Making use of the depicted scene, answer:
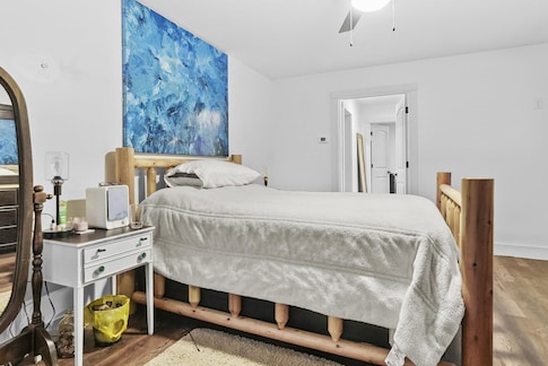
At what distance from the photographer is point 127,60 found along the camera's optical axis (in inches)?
92.9

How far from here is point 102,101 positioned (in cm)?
219

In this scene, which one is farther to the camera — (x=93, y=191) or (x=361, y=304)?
(x=93, y=191)

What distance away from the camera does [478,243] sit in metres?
1.39

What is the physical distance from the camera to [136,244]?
6.13 ft

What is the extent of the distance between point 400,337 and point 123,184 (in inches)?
68.3

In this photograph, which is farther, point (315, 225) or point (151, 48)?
point (151, 48)

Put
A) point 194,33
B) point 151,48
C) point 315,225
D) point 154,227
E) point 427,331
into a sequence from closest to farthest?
point 427,331
point 315,225
point 154,227
point 151,48
point 194,33

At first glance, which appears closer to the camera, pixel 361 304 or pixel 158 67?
pixel 361 304

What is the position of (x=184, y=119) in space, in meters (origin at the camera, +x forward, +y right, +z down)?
(3.00, -0.84, -0.60)

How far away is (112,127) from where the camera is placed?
89.9 inches

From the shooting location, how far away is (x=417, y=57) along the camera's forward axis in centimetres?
409

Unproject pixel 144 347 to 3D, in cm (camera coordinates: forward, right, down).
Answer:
(188, -75, 94)

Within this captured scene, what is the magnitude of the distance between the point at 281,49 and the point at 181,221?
2461mm

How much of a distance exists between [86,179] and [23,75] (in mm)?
704

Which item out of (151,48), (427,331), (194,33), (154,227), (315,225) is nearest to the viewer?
(427,331)

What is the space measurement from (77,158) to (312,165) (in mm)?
3372

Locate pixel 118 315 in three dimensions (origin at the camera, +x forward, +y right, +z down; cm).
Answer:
(187, -90, 76)

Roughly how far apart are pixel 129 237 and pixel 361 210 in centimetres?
130

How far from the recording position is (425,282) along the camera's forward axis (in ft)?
4.69

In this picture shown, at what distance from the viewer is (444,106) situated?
4.17m

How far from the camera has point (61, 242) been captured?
1.56 meters

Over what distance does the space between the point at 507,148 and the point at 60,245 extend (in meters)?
4.47
